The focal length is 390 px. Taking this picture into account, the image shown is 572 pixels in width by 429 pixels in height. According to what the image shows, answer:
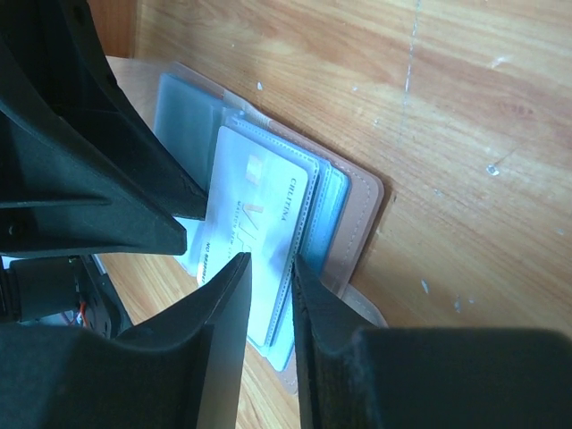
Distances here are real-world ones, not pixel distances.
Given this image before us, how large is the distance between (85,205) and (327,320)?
122 mm

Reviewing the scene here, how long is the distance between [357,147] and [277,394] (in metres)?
0.124

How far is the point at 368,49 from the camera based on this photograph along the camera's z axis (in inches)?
4.92

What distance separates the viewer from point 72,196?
0.514ft

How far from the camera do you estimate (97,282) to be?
37.5 cm

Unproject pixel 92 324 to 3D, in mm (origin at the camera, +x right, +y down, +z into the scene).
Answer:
(-200, 114, 395)

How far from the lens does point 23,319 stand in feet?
1.178

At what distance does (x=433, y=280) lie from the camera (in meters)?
0.117

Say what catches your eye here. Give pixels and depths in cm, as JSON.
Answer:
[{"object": "pale card", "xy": [253, 201], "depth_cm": 16.2}]

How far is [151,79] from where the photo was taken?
24.8cm

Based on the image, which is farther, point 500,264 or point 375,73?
point 375,73

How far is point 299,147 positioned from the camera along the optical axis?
0.145 metres

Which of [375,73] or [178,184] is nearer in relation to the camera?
[375,73]

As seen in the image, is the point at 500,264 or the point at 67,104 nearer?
the point at 500,264

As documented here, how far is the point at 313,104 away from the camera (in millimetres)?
145

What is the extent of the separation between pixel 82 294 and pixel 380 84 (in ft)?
1.246

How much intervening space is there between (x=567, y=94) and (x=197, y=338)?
0.316 ft

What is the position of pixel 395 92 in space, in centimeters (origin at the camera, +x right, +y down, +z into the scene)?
(3.4, -3.8, 11.9)
